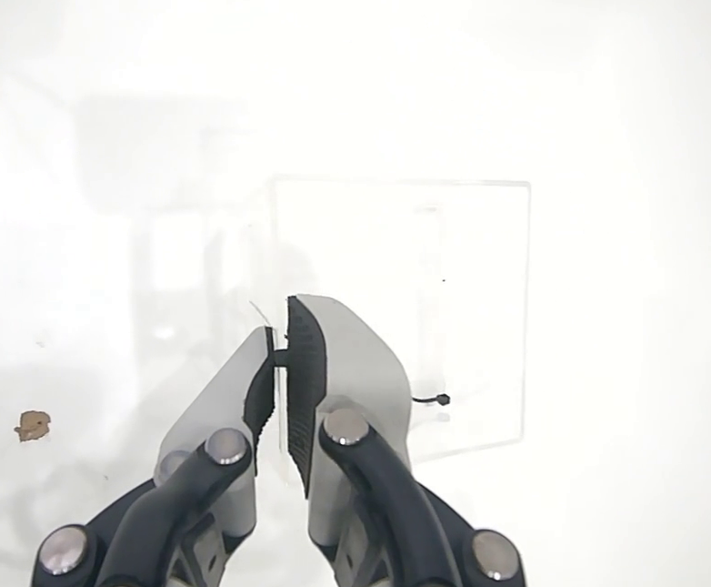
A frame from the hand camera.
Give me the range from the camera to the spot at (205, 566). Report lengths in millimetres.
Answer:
75 mm.
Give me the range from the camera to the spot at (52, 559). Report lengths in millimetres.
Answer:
62 mm.
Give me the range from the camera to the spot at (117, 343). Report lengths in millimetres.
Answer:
161 mm.
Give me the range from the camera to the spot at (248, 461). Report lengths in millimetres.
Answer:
78 mm.
